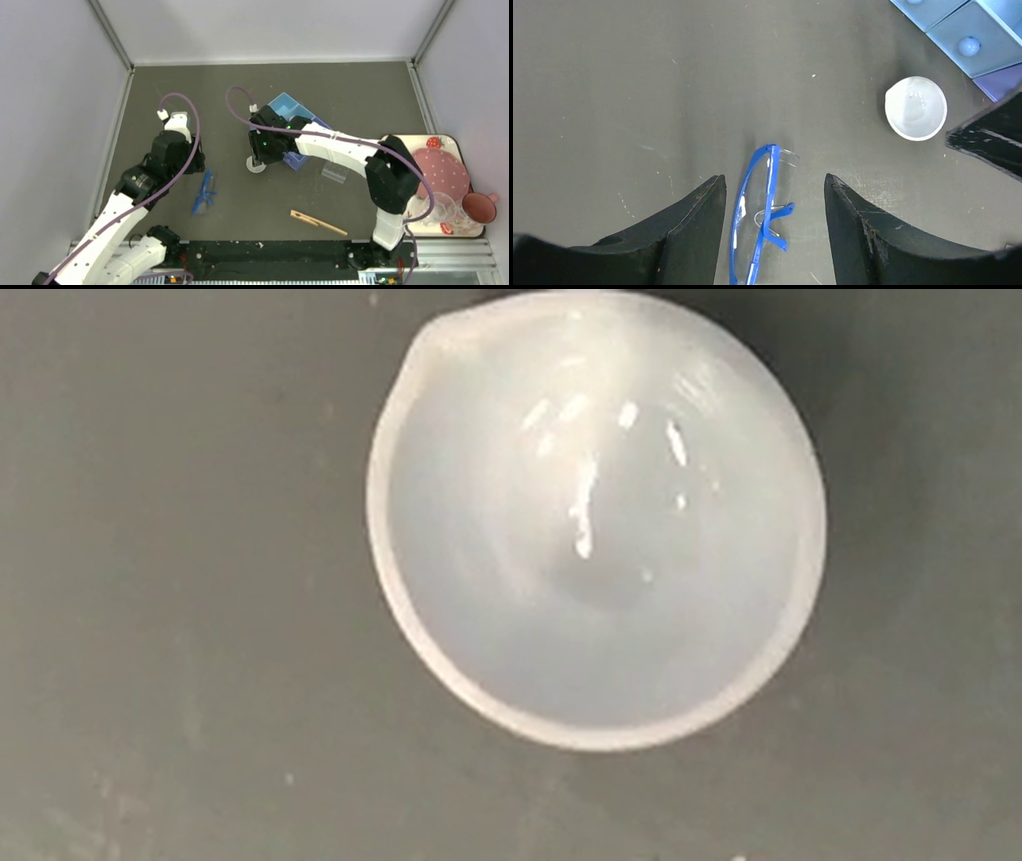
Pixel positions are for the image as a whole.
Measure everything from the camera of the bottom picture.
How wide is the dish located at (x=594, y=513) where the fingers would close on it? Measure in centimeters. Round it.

7

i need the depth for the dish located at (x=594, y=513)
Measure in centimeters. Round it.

19

